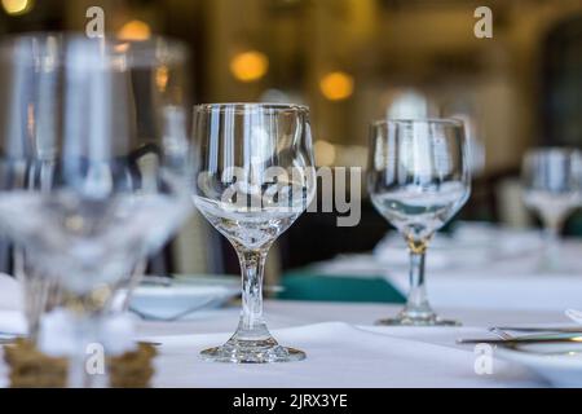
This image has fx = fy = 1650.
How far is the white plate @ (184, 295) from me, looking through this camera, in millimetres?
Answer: The camera is 1165 millimetres from the white plate @ (184, 295).
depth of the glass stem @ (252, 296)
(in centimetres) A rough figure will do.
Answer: I'd estimate 99 centimetres.
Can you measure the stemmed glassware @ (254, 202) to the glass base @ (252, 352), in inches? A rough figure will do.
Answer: Looks like 3 inches.
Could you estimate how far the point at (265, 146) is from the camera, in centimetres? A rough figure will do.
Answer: Somewhere near 97 centimetres.
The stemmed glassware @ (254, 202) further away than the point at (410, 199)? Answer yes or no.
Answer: no
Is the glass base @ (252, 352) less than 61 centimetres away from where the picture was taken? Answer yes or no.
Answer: no
